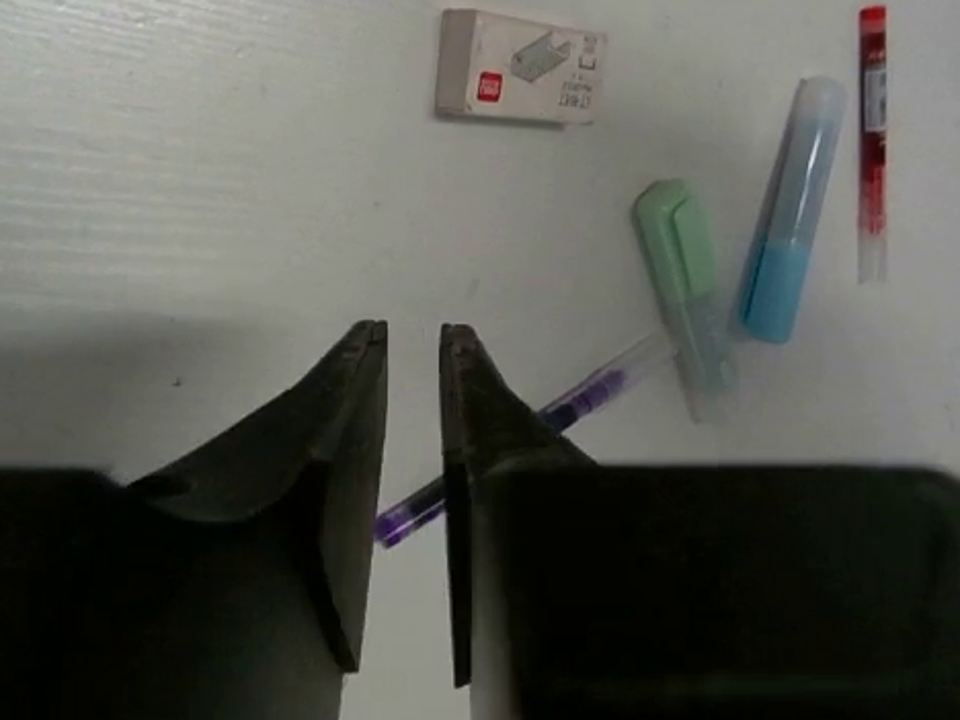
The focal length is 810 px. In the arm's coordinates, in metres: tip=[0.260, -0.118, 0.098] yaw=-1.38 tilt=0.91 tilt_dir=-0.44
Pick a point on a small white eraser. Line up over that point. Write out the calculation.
Small white eraser: pixel (503, 66)
Going straight down, the gripper lands at: (229, 261)
Gap right in the image ≈ 0.079 m
Gap up in the image ≈ 0.052 m
Image right, in the arm's axes = (cos(yaw), sin(yaw)) = (cos(-1.38), sin(-1.38)) = (0.190, -0.982)
Image up, in the arm's axes = (-sin(yaw), cos(yaw)) = (0.982, 0.190)
Move = gap right · image right + gap up · image up = 0.079 · (0.190, -0.982) + 0.052 · (0.982, 0.190) = (0.066, -0.068) m
Goal = tip + move = (0.260, -0.118) + (0.066, -0.068) = (0.326, -0.186) m
Distance to move = √(0.066² + (-0.068)²) = 0.095 m
Lined up before moving (within 0.02 m)? 0.095 ≥ 0.02, so no
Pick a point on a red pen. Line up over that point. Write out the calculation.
Red pen: pixel (872, 243)
Going straight down, the gripper lands at: (229, 261)
Gap right in the image ≈ 0.339 m
Gap up in the image ≈ -0.031 m (as if seen from straight overhead; perspective puts the point's pixel above the landing spot)
Image right, in the arm's axes = (cos(yaw), sin(yaw)) = (cos(-1.38), sin(-1.38)) = (0.190, -0.982)
Image up, in the arm's axes = (-sin(yaw), cos(yaw)) = (0.982, 0.190)
Move = gap right · image right + gap up · image up = 0.339 · (0.190, -0.982) + (-0.031) · (0.982, 0.190) = (0.034, -0.339) m
Goal = tip + move = (0.260, -0.118) + (0.034, -0.339) = (0.294, -0.457) m
Distance to move = √(0.034² + (-0.339)²) = 0.341 m
Lined up before moving (within 0.02 m)? 0.341 ≥ 0.02, so no
